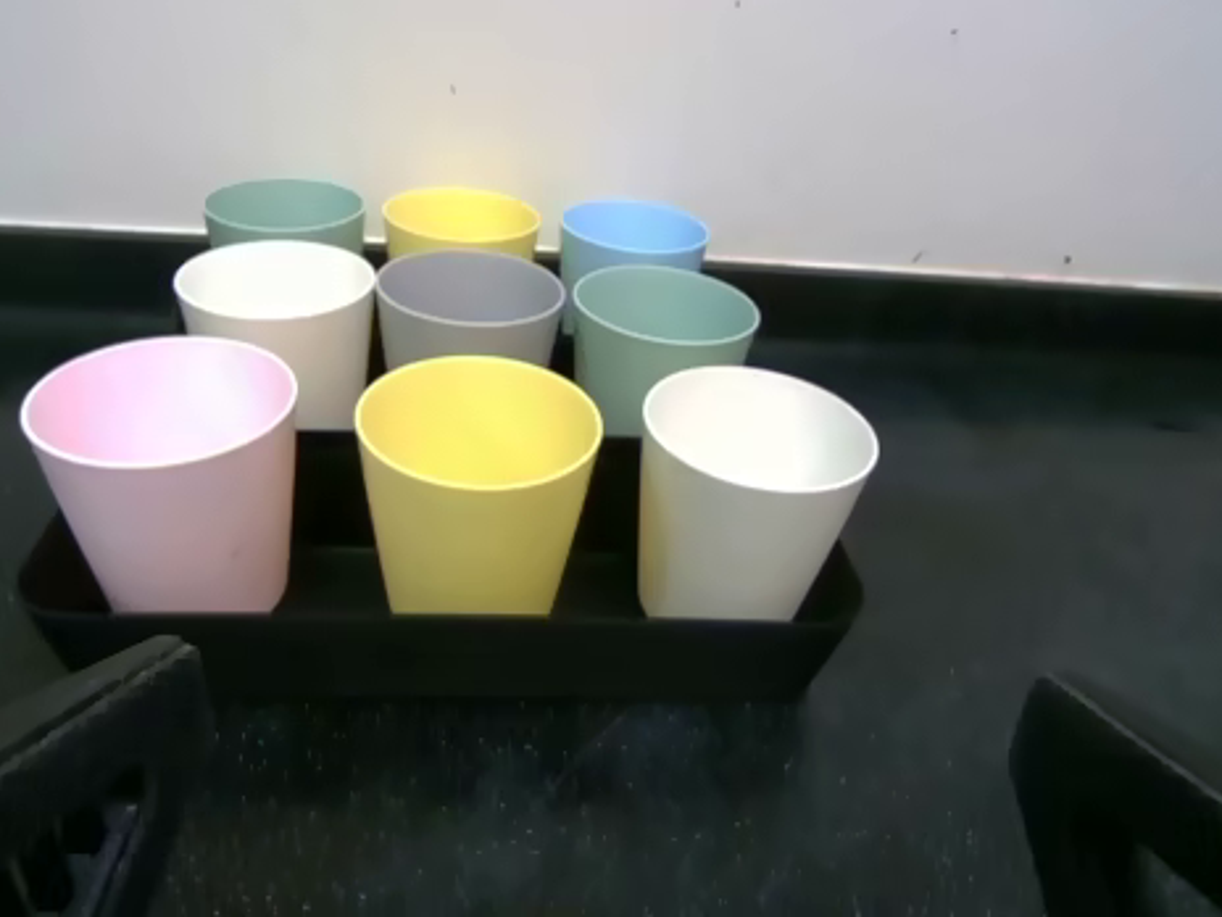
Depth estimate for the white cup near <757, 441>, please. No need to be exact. 0.33 meters
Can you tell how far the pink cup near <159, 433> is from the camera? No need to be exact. 0.30 meters
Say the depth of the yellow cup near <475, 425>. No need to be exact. 0.31 meters
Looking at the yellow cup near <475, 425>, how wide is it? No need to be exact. 0.07 meters
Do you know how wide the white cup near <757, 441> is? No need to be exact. 0.07 meters
